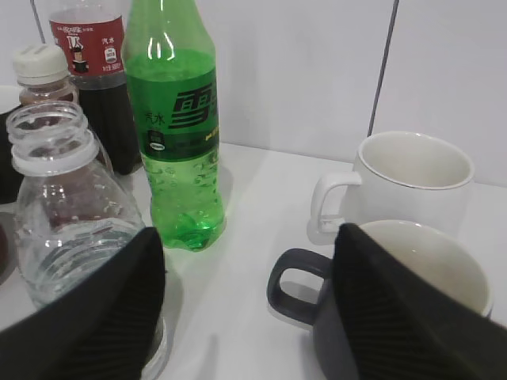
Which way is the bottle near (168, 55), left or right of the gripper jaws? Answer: left
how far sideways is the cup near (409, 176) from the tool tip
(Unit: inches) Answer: 5.3 in to the right
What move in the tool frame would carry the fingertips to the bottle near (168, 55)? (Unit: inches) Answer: 1.8 in to the left, then 1.7 in up, then 5.7 in forward
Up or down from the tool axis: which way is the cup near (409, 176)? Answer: down
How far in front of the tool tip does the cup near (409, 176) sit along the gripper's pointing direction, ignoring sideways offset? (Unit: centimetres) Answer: 19.3 cm
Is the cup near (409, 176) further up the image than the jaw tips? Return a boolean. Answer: true
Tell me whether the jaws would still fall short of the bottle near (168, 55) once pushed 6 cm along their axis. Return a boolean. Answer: true
